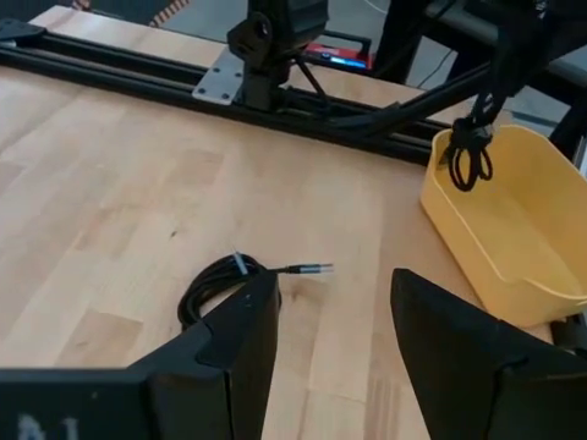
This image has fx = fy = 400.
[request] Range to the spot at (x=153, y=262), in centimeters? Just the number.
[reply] 35.9
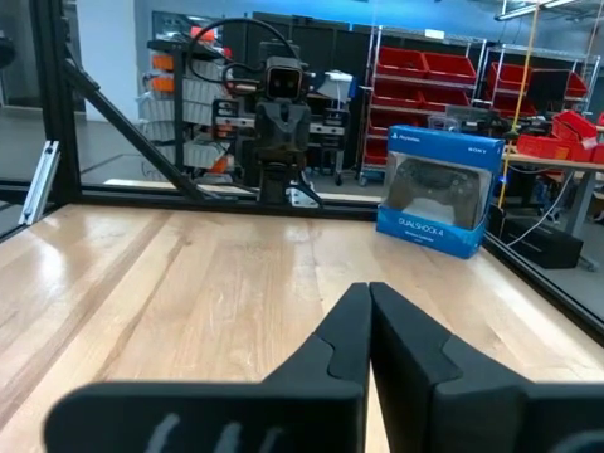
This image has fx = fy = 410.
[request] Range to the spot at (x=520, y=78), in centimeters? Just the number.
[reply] 347.3
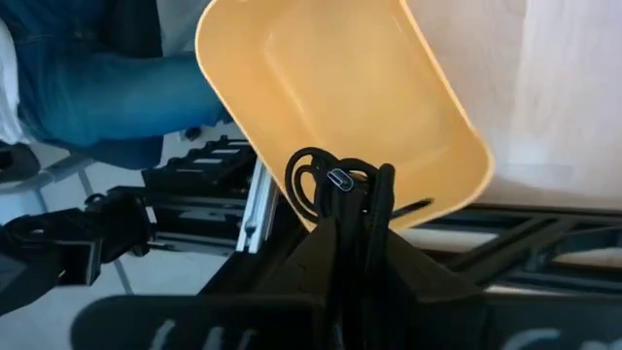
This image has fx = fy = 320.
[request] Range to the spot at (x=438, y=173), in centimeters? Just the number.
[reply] 24.3
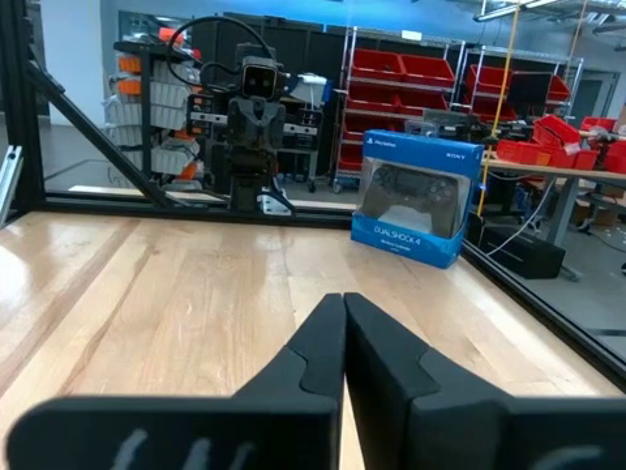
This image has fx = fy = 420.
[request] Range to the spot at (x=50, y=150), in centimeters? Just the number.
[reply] 357.3
